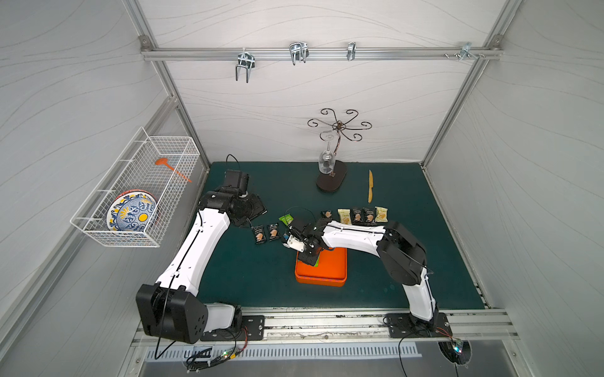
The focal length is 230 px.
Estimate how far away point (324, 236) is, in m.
0.64
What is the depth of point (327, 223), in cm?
66.8
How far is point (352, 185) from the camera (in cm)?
114.5
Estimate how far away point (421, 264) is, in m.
0.53
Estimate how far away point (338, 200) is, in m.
1.10
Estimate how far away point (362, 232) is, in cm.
57.5
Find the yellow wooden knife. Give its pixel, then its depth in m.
(371, 180), 1.165 m
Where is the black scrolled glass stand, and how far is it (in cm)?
(330, 182), 115.5 cm
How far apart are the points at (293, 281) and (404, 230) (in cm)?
47.9
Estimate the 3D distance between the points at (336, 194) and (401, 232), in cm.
59.0
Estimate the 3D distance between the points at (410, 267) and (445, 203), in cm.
76.3
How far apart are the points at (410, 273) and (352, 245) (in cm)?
14.4
